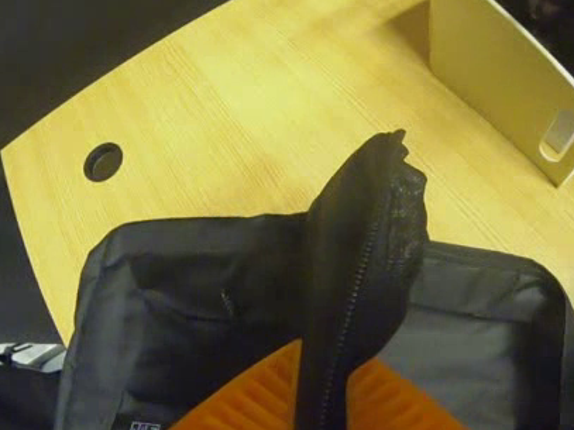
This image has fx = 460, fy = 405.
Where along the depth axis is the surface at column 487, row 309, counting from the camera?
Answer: 32.7cm
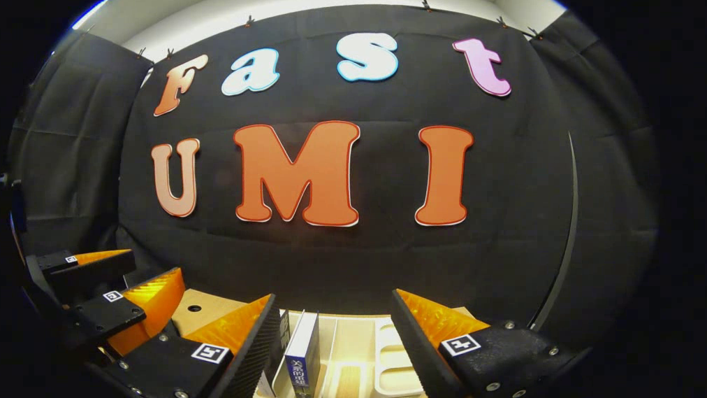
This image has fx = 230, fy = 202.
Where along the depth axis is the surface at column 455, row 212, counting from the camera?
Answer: 60.3cm
